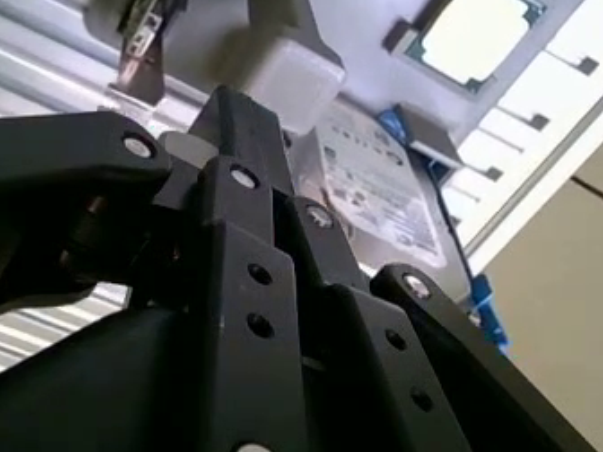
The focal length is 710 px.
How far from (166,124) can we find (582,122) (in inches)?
9.37

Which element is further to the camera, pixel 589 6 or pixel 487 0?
pixel 589 6

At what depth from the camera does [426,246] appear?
1.024ft

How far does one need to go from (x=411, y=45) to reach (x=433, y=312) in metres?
0.269

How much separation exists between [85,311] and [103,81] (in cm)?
17.2

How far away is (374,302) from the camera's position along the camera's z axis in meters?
0.103

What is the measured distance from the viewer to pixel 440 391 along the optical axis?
0.299ft

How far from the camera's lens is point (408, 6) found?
359 mm

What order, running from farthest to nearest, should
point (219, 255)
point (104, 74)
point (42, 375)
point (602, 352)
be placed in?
point (602, 352)
point (104, 74)
point (219, 255)
point (42, 375)

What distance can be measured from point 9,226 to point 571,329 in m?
1.790

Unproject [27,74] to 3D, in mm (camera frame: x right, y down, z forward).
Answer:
(-149, -82, 366)

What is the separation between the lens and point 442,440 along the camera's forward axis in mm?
82

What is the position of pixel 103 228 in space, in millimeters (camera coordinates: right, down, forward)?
(-31, 1, 108)

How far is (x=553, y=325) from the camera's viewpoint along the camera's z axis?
1729mm

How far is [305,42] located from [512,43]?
172 mm

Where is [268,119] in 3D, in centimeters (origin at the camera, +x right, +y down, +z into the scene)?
(-0.7, -2.3, 15.4)

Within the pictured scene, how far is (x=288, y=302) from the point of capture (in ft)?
0.296

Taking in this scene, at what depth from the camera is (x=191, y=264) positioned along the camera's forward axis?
0.098 metres

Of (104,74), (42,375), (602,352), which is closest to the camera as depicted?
(42,375)

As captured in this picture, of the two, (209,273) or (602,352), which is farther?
(602,352)

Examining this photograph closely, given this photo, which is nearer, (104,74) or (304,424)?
(304,424)

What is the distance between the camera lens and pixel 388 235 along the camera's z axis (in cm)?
29.9

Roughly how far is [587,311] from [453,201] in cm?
139.6
